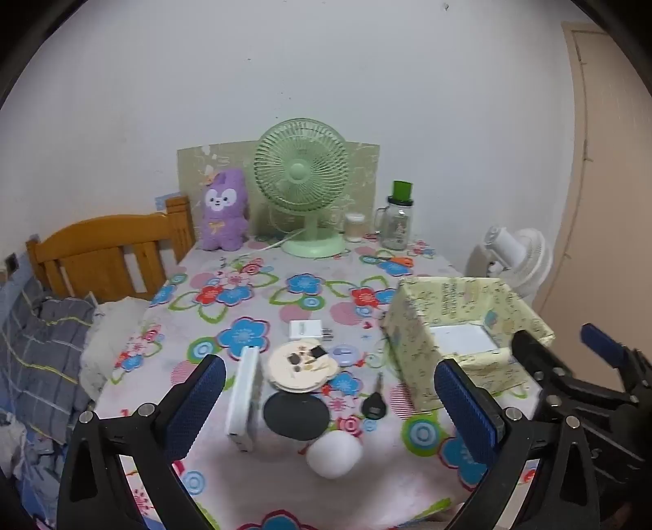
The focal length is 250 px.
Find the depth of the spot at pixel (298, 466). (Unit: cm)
20.2
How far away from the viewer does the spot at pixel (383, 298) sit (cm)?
46.9
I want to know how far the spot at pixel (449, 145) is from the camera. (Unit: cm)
66.1
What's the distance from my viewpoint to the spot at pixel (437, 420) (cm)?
24.6
